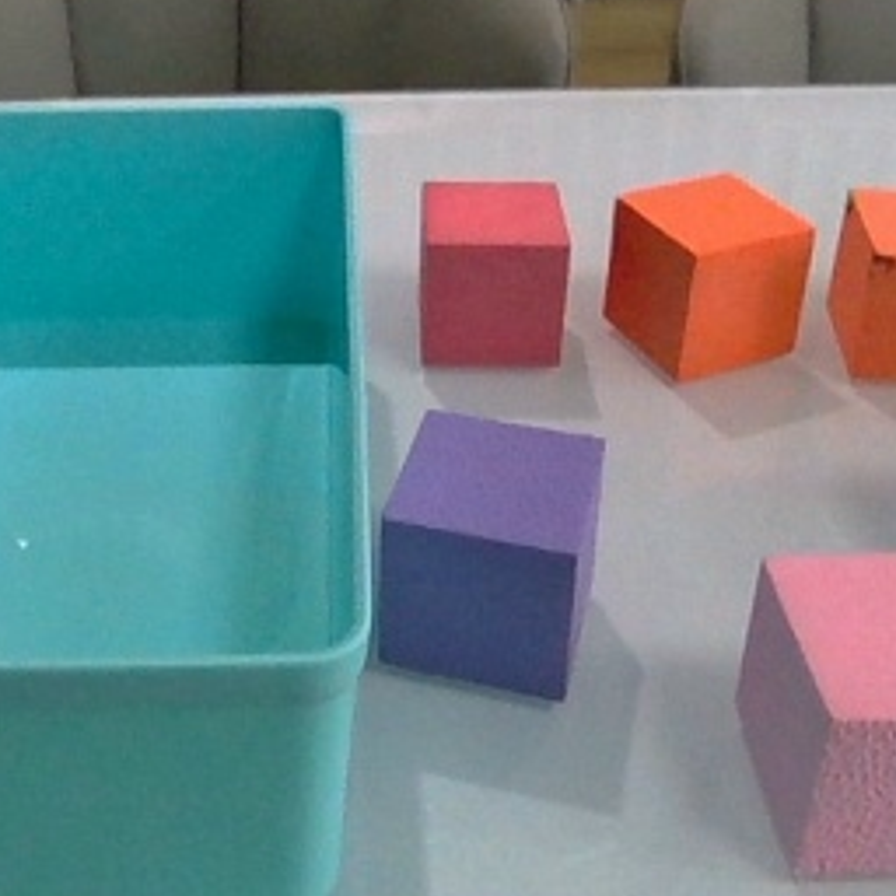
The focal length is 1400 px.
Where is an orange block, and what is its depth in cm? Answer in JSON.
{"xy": [708, 257], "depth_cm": 54.5}
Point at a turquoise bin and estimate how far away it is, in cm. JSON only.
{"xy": [1, 372], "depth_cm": 58.8}
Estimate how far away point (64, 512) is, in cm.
51.0
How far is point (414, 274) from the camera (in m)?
0.665
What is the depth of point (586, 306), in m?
0.633
